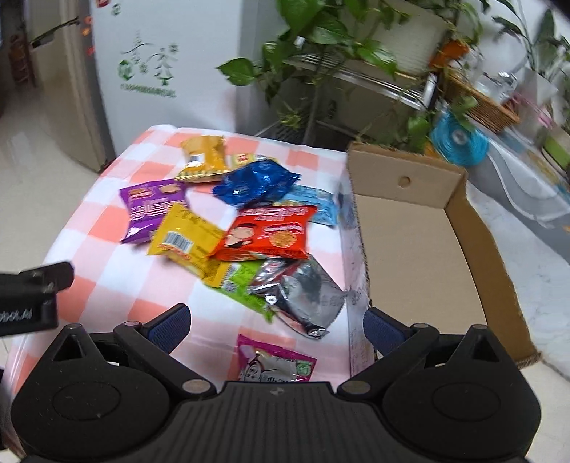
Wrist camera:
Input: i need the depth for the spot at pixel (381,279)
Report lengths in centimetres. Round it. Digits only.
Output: 28
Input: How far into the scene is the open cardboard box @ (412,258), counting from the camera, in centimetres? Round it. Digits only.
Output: 30
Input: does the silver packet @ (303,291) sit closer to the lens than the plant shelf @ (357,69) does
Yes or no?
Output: Yes
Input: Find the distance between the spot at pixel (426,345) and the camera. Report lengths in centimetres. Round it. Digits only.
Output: 7
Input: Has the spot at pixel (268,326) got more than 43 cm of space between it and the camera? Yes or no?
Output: No
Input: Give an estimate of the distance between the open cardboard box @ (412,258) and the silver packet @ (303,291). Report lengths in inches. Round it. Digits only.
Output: 6
